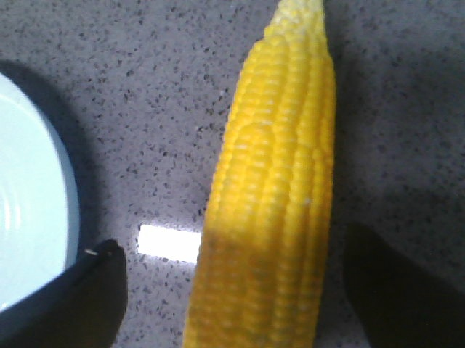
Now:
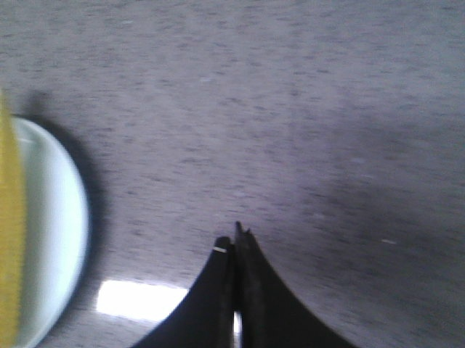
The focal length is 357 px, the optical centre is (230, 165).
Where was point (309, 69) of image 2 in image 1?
out of view
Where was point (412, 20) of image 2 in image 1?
out of view
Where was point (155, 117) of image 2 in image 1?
[161, 60]
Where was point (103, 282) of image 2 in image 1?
hidden
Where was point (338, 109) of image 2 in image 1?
[441, 45]
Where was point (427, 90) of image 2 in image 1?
out of view
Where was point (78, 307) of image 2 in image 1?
hidden
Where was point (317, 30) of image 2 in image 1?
out of view
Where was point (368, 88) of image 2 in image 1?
out of view
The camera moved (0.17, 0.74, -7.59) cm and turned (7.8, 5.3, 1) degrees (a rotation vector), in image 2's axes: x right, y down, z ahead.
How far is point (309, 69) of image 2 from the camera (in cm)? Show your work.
Same point in image 1: out of view, so can't triangulate
Depth by eye ~ 25.3 cm
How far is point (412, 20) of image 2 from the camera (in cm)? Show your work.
Same point in image 1: out of view, so can't triangulate
Depth by eye ~ 24.8 cm
